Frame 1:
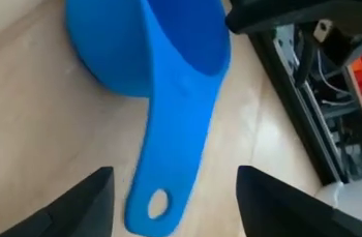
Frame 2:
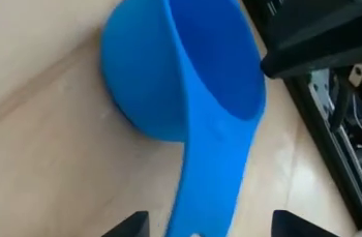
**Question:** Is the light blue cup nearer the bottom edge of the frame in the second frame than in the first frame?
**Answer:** yes

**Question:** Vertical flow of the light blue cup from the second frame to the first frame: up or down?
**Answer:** up

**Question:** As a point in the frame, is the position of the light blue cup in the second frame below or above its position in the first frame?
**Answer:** below

